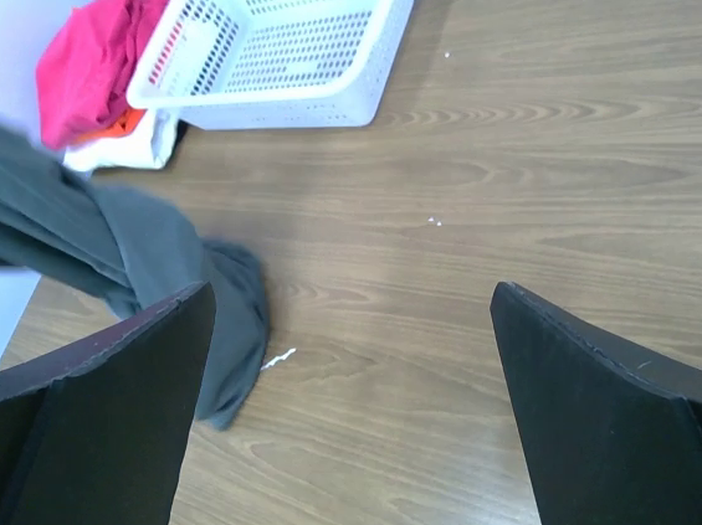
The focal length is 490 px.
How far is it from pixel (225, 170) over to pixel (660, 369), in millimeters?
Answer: 631 millimeters
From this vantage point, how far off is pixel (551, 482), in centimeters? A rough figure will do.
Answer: Pixel (551, 482) sits about 11 centimeters away.
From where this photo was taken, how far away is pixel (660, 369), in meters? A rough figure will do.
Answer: Somewhere near 0.08 meters.
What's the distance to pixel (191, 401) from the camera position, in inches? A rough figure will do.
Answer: The camera is 5 inches from pixel (191, 401).
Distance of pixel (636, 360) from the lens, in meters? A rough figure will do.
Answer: Its depth is about 0.09 meters.
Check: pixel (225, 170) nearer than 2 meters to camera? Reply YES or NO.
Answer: YES
